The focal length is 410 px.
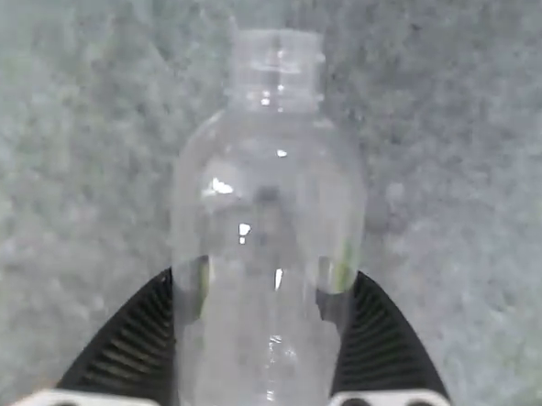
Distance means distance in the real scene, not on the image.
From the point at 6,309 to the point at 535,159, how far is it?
22.3 cm

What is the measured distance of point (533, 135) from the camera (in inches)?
6.37

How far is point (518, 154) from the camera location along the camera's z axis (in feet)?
0.537

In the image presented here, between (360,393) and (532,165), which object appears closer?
(360,393)

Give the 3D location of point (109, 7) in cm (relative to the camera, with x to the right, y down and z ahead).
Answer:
(-5.5, -6.6, 14.1)

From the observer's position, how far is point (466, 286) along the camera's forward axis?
0.180m

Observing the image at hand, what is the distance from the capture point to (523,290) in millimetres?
182

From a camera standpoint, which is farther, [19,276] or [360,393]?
[19,276]

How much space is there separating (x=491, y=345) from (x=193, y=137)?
0.161 m

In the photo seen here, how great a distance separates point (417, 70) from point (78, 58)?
12.1cm

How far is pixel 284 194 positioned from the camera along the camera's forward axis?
14.2 centimetres

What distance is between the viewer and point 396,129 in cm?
15.8

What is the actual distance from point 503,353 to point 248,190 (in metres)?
0.145

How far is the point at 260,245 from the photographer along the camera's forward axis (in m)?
0.141

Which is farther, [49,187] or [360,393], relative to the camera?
[49,187]

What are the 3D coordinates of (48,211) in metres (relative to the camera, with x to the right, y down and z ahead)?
(-0.086, 0.003, 0.160)

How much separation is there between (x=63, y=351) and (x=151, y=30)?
5.39 inches

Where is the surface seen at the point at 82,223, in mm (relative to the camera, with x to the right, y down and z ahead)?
(-73, 8, 162)

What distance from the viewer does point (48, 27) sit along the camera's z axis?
14.2 centimetres

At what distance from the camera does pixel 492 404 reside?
0.200 m

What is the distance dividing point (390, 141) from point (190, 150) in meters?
0.076
